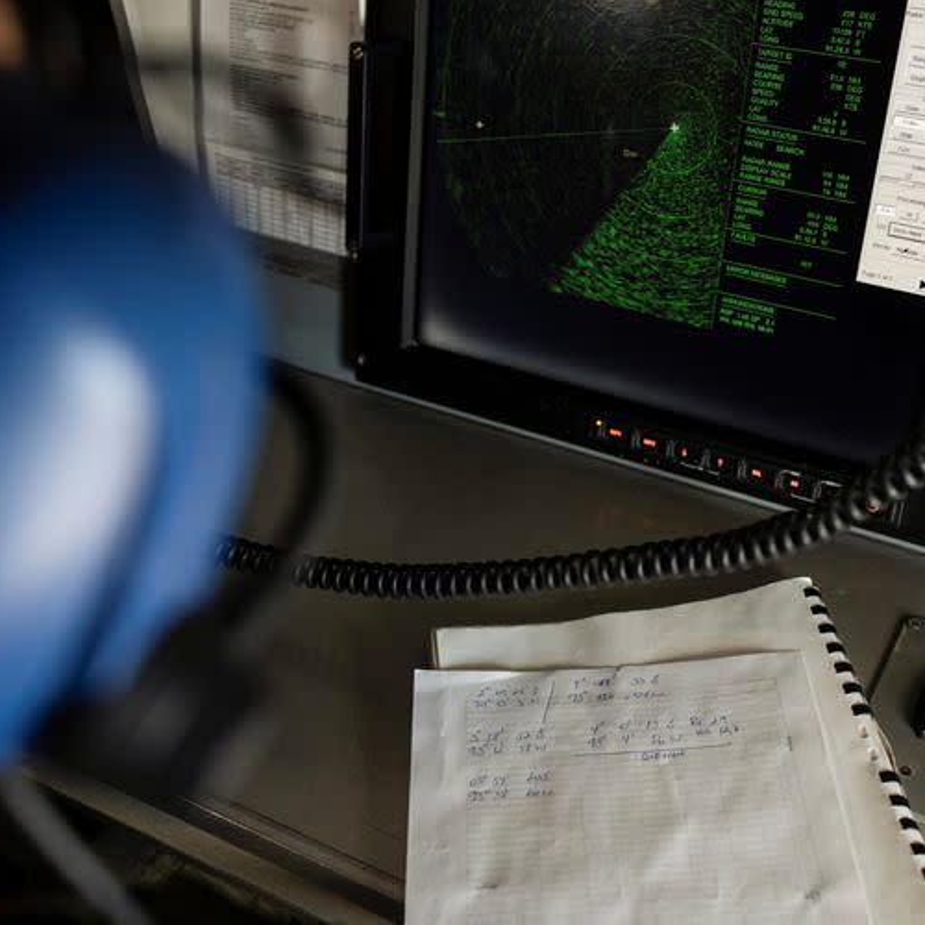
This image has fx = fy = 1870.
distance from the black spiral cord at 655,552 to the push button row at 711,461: 0.11 metres
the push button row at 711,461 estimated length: 0.13 metres
